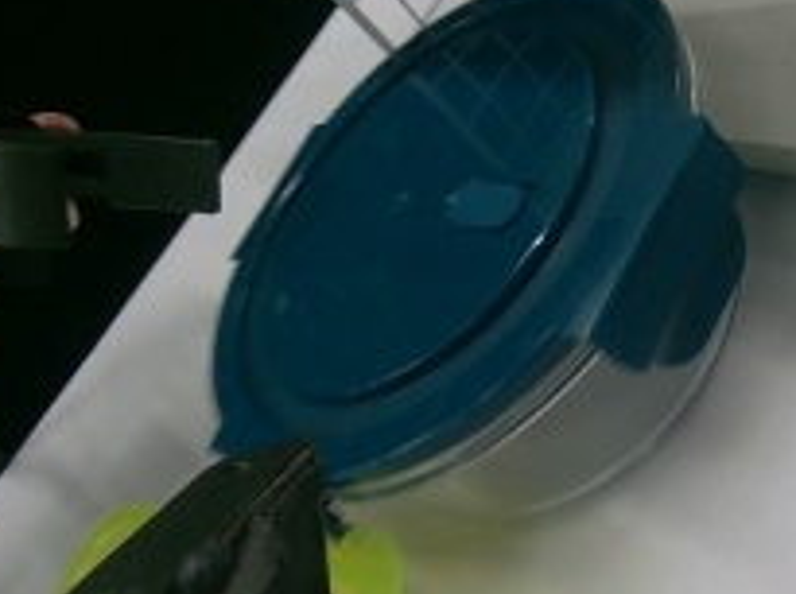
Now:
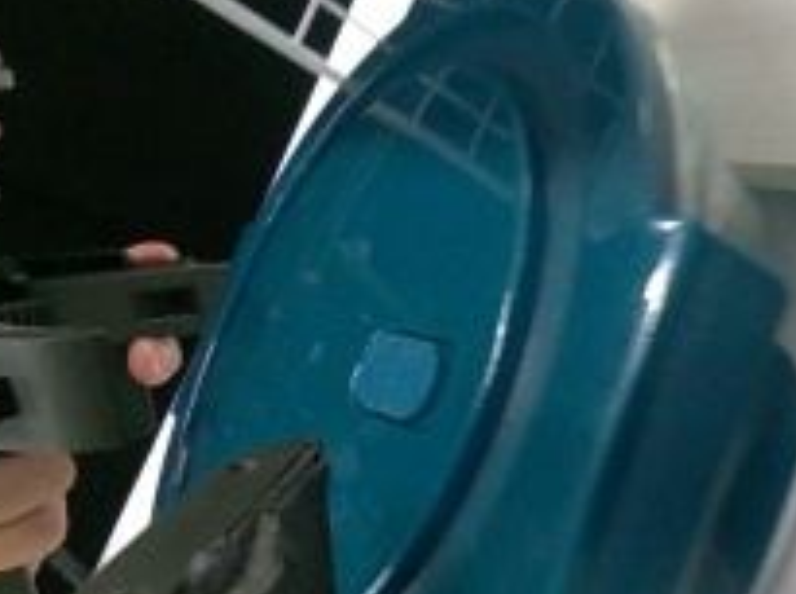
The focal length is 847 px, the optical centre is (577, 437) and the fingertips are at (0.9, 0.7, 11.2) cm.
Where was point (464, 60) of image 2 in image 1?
[544, 28]
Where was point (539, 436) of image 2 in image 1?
[596, 228]
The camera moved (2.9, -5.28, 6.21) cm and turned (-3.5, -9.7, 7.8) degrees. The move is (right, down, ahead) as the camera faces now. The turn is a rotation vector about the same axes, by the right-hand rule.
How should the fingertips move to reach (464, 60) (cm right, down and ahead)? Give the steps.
Match in image 1: (544, 28)
Lens distortion: small
With the camera's turn undone = (544, 28) rotated by (3.5, 9.7, -7.8) degrees = (628, -40)
Shift in x = 628 − 464 = 164 px
Pixels from centre = 628 − 577 = 51 px
Depth = (focal length × move right − pixels from centre × move ahead) ÷ shift = (847 × 2.9 − 51 × 6.21) ÷ 164 = (2456.3 − 316.71) ÷ 164 = 2139.59 ÷ 164 = 13.0 cm
Right of the camera = (x − centre x) × depth ÷ focal length = (464 − 577) × 13.0 ÷ 847 = -1.7 cm
Down from the camera = (y − centre y) × depth ÷ focal length = (60 − 437) × 13.0 ÷ 847 = -5.8 cm
Offset = (right, down, depth) − fingertips = (-1.7, -5.8, 13.0) − (0.9, 0.7, 11.2) = (-2.6, -6.5, 1.8) cm
Between the fingers? no
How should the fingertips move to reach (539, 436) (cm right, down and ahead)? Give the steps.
Match in image 1: (596, 228)
Lens distortion: small
With the camera's turn undone = (596, 228) rotated by (3.5, 9.7, -7.8) degrees = (709, 158)
Shift in y = 158 − 436 = -278 px
Pixels from centre = 158 − 437 = -279 px
Depth = (focal length × move down − pixels from centre × move ahead) ÷ shift = (847 × (-5.28) − (-279) × 6.21) ÷ (-278) = (-4472.16 − (-1732.59)) ÷ (-278) = -2739.57 ÷ (-278) = 9.9 cm
Right of the camera = (x − centre x) × depth ÷ focal length = (539 − 577) × 9.9 ÷ 847 = -0.4 cm
Down from the camera = (y − centre y) × depth ÷ focal length = (436 − 437) × 9.9 ÷ 847 = 0.0 cm
Offset = (right, down, depth) − fingertips = (-0.4, 0.0, 9.9) − (0.9, 0.7, 11.2) = (-1.3, -0.7, -1.3) cm
Between the fingers? maybe
